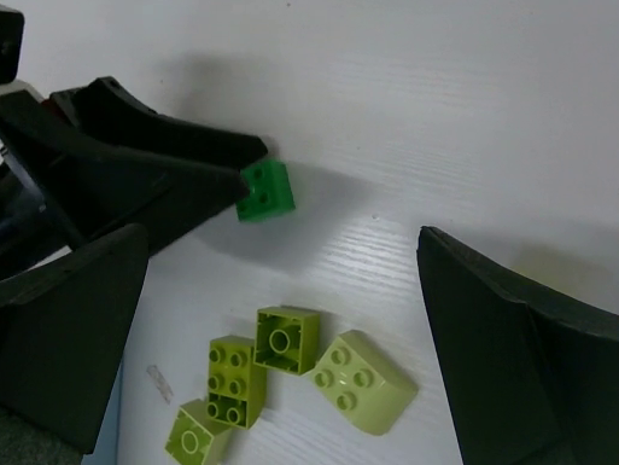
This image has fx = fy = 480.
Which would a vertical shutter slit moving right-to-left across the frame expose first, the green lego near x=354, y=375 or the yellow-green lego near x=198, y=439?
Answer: The green lego
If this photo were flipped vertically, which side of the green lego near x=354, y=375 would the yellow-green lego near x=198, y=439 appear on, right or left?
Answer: Left
